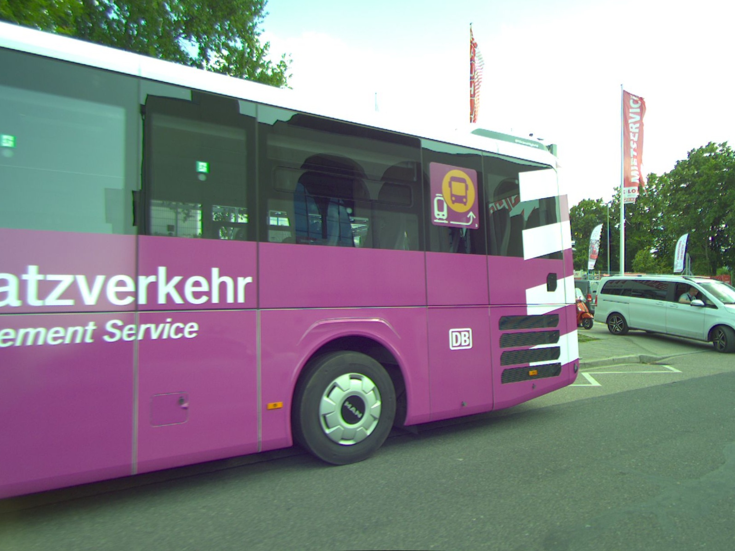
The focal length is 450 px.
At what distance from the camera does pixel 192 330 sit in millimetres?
3441

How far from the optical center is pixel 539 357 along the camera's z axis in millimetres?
5288

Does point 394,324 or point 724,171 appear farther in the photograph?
point 724,171

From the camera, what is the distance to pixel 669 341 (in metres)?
12.4

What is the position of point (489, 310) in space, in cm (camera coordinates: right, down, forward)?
(133, 36, 483)

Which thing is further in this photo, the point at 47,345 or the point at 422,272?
the point at 422,272

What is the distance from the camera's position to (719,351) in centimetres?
1088

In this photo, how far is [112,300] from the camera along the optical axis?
3.22 meters

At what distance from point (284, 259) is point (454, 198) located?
6.39ft

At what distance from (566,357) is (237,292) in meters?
3.95

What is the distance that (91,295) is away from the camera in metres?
3.16

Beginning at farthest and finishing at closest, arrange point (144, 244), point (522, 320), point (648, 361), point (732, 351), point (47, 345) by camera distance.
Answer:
point (732, 351) → point (648, 361) → point (522, 320) → point (144, 244) → point (47, 345)

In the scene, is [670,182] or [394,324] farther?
[670,182]

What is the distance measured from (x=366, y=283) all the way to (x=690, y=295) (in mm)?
12663

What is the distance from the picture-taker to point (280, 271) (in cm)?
381

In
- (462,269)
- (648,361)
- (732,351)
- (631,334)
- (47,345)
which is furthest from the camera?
(631,334)

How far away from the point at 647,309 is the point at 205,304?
13.7 m

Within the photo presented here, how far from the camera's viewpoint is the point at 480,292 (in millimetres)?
4791

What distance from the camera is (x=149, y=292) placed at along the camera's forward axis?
3.32 meters

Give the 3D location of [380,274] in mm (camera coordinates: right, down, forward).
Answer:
(128, -12, 4241)

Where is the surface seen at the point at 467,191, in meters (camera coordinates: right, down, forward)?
(1.08, -0.86, 4.79)

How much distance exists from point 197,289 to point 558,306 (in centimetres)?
405

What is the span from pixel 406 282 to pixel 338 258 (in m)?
0.73
